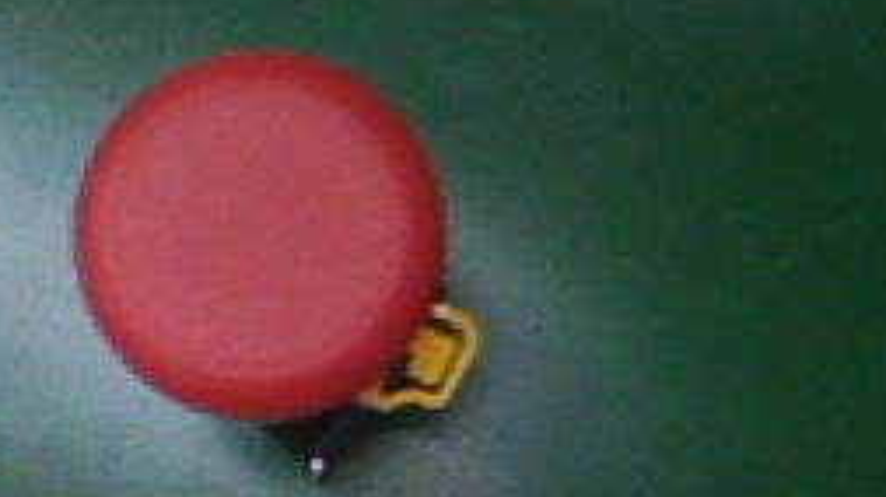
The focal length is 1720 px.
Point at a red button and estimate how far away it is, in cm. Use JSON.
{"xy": [257, 222], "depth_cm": 16.7}
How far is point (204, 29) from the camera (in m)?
0.257
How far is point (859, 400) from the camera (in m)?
0.246
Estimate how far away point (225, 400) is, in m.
0.169
